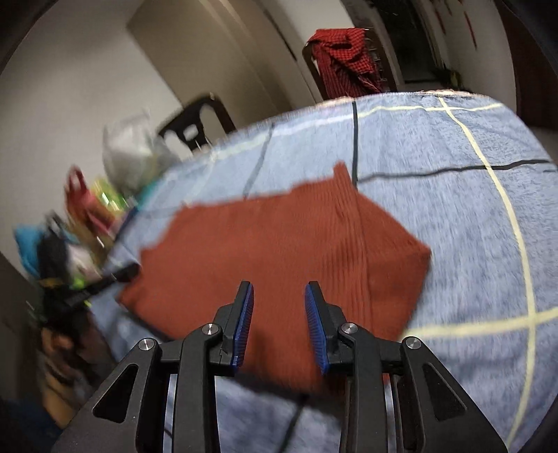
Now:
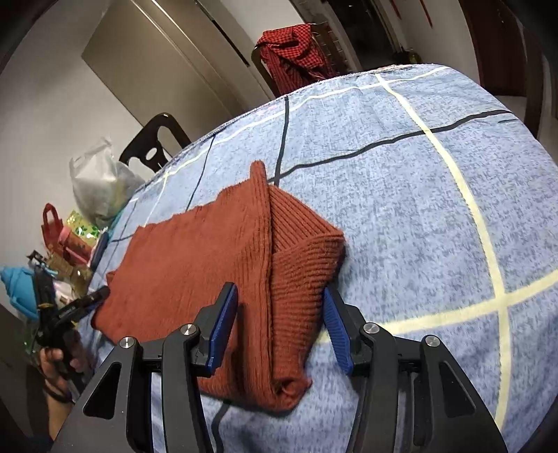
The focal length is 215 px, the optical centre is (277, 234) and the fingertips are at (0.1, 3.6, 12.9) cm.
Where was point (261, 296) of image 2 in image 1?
[363, 295]
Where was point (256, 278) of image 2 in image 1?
[356, 278]
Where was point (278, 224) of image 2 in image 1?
[367, 229]
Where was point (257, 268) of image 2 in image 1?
[356, 269]
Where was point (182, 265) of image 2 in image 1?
[247, 254]
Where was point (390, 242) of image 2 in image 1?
[463, 260]
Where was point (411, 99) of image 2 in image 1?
[474, 133]
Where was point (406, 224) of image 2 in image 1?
[474, 248]
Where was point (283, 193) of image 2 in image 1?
[367, 200]
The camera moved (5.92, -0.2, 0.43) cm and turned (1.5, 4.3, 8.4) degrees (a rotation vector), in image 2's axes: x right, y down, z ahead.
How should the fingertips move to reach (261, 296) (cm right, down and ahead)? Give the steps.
Match in image 1: (363, 295)
Lens distortion: too large to triangulate
Estimated depth ≈ 12.0 cm
Right of the camera = (x - centre x) · depth / focal length = (261 - 277) · 12.0 / 215 = -0.9 cm
Down from the camera = (y - centre y) · depth / focal length = (296 - 234) · 12.0 / 215 = 3.5 cm
From the fingertips = (right, down, depth) - fingertips = (-0.9, 3.5, 12.0) - (0.1, 3.6, 12.9) = (-1.0, -0.1, -0.9) cm
Between the fingers? yes
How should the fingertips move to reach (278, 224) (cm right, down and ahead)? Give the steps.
Match in image 1: (367, 229)
Lens distortion: too large to triangulate
Estimated depth ≈ 15.5 cm
Right of the camera = (x - centre x) · depth / focal length = (278 - 277) · 15.5 / 215 = 0.1 cm
Down from the camera = (y - centre y) · depth / focal length = (224 - 234) · 15.5 / 215 = -0.7 cm
From the fingertips = (right, down, depth) - fingertips = (0.1, -0.7, 15.5) - (0.1, 3.6, 12.9) = (0.0, -4.3, 2.6) cm
Between the fingers? no
